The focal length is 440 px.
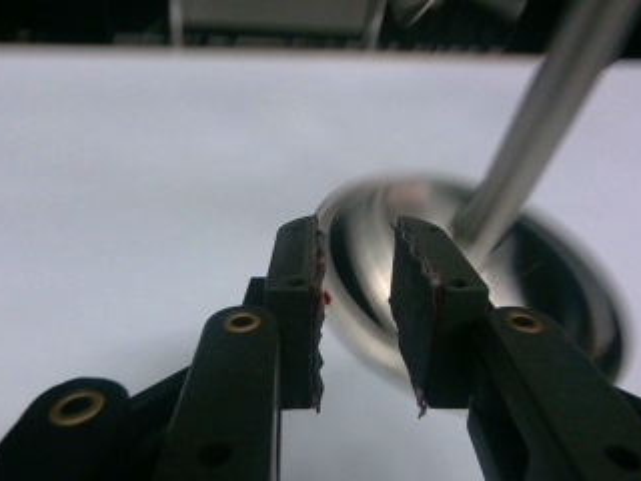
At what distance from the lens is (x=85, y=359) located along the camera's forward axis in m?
0.137

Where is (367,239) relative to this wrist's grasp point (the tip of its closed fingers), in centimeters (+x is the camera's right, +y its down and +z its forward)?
(1.2, -0.7, 8.3)

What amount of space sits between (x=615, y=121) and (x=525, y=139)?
295mm

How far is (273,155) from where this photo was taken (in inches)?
9.61

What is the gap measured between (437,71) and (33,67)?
0.316m

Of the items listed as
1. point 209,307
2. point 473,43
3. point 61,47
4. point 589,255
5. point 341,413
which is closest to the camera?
point 341,413

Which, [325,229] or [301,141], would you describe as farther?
[301,141]

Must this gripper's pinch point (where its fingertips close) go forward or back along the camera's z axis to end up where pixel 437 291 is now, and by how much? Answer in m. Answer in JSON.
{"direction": "back", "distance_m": 0.037}

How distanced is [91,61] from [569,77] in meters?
0.293

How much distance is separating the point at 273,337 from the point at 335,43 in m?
1.940

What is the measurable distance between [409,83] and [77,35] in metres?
1.453

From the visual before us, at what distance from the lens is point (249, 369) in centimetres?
6.1

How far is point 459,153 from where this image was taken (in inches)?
11.09

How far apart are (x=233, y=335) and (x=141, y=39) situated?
1.987 m

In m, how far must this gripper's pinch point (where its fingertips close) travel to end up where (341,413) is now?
0.055

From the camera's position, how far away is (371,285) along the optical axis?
176 millimetres

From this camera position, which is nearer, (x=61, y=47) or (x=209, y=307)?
(x=209, y=307)

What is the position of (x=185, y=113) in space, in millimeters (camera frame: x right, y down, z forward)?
(-82, -77, 262)

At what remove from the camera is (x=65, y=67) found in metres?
0.281

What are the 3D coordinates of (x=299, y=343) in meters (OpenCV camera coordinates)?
(-0.004, 0.018, 0.076)

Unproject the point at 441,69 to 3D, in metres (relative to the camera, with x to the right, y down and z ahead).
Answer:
(0.112, -0.158, 0.400)

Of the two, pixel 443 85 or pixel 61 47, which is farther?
pixel 61 47

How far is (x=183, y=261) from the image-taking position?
0.174 m

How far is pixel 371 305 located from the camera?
0.168 m

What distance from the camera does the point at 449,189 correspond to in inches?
9.41

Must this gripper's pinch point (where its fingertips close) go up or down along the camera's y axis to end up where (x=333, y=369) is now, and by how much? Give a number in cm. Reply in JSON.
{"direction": "down", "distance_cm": 3.8}

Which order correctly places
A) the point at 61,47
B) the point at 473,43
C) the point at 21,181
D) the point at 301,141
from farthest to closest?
the point at 473,43 > the point at 61,47 > the point at 301,141 > the point at 21,181
